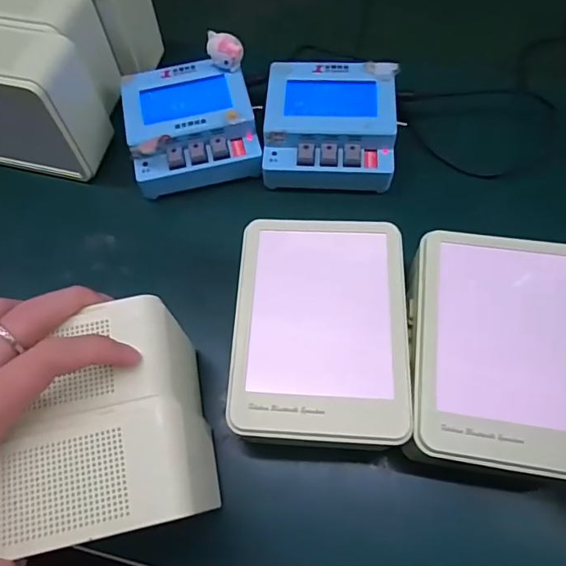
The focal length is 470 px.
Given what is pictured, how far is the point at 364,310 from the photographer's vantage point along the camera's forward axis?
0.321 m

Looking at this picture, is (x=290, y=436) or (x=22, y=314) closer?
(x=22, y=314)

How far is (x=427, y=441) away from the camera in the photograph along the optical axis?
0.841 feet

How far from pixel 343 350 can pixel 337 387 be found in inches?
0.98

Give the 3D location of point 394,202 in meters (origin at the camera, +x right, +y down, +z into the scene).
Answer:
(0.096, -0.070, 0.412)

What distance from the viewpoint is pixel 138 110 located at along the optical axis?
1.220 feet

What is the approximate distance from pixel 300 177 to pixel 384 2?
0.916ft

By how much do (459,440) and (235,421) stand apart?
12.0cm

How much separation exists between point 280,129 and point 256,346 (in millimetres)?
169

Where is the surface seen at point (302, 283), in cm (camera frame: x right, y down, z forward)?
(1.3, 0.0, 32.0)

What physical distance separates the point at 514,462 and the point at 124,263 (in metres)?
0.295

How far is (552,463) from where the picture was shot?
0.253 metres

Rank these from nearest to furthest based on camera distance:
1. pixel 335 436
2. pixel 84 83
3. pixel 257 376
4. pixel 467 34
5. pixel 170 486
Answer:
pixel 170 486
pixel 335 436
pixel 257 376
pixel 84 83
pixel 467 34

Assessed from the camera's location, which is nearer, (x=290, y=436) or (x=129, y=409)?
(x=129, y=409)

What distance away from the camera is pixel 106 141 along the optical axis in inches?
15.82

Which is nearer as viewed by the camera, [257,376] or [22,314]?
[22,314]

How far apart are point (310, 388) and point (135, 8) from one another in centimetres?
34.2

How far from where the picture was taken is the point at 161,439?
212 mm

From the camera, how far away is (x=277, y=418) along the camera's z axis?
0.262 m

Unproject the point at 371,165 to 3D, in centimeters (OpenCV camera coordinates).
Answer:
(6.8, -9.1, 36.6)

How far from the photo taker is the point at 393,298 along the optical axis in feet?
0.961

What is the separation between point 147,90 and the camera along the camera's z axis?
1.256ft

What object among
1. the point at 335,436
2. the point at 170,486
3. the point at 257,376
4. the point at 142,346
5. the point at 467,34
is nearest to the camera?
the point at 170,486
